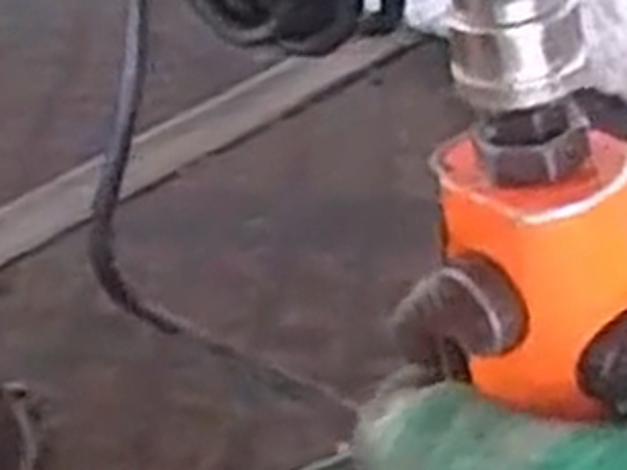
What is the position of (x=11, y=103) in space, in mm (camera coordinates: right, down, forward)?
(-178, -78, 901)

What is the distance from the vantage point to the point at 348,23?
1.557 ft

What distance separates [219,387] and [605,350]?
1.484 feet

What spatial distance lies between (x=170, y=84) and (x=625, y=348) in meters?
0.636

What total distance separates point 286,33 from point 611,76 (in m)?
0.404

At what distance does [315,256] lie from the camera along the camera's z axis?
30.40 inches

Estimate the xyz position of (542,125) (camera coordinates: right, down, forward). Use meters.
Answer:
(0.040, -0.019, 0.278)

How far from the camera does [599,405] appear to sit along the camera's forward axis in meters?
0.291

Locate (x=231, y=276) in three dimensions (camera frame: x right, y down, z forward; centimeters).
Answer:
(-4.1, 2.1, 77.0)

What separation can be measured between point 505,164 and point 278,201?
1.749 feet

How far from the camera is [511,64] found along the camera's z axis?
0.268 metres

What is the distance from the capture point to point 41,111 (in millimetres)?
889

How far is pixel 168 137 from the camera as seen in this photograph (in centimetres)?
85.9

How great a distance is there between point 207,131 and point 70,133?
3.02 inches

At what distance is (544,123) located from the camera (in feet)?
0.912

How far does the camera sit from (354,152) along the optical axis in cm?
83.0

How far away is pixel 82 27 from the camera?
0.937 metres
